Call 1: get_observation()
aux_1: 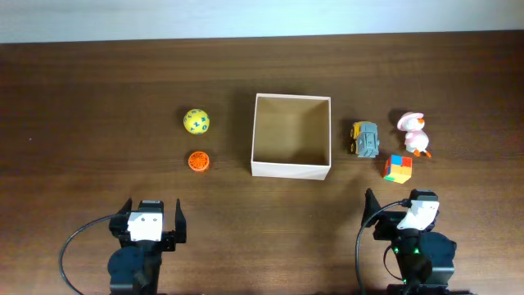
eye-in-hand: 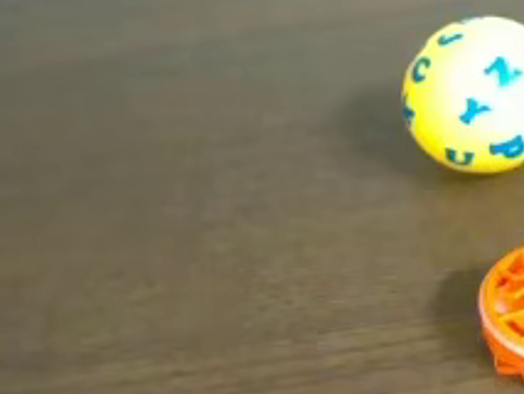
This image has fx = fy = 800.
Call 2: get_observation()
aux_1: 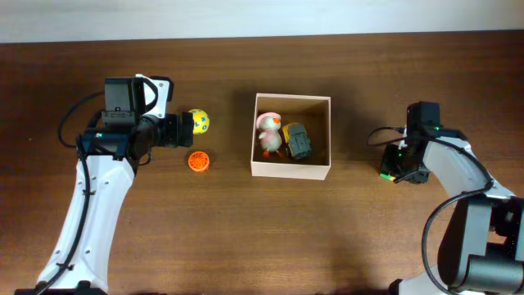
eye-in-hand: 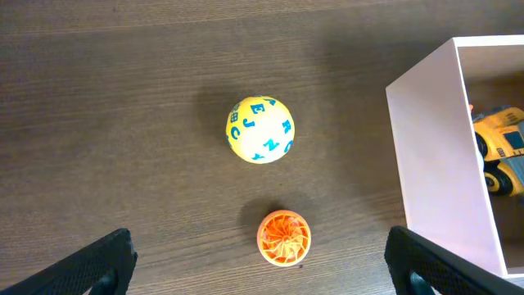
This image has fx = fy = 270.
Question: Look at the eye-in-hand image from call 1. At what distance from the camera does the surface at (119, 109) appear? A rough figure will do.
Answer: Its depth is about 447 mm.

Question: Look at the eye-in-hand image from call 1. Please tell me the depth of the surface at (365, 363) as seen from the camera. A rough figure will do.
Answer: Somewhere near 284 mm.

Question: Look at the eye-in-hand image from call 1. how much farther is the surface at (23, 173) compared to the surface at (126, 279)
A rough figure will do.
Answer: 75 mm more distance.

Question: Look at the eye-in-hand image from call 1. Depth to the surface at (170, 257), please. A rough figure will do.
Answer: Around 348 mm.

